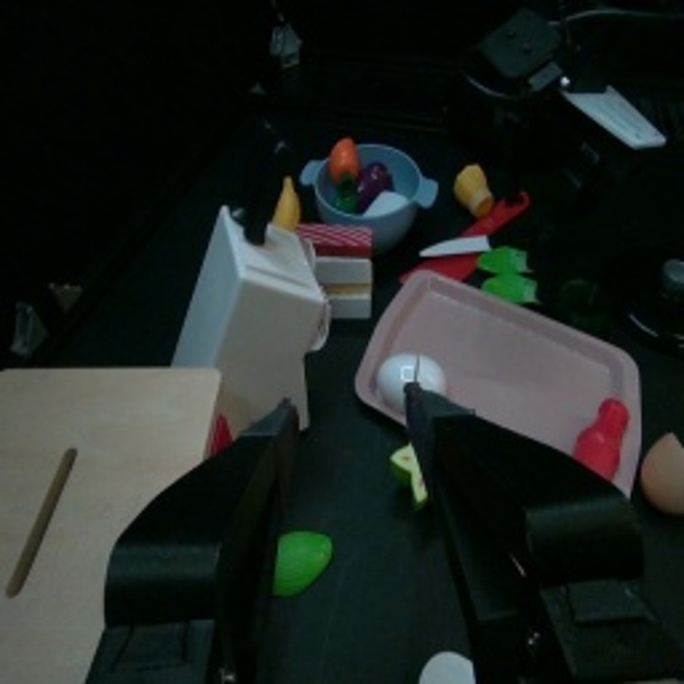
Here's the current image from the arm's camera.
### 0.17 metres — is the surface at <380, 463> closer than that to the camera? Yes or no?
no

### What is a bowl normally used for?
It is used to hold or serve food.

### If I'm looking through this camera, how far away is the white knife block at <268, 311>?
0.267 metres

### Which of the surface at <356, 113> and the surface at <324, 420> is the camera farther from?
the surface at <356, 113>

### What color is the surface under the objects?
Black

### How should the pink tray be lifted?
Keep it level, gripping the rim

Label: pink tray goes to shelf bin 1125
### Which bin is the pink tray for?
Shelf bin 1125

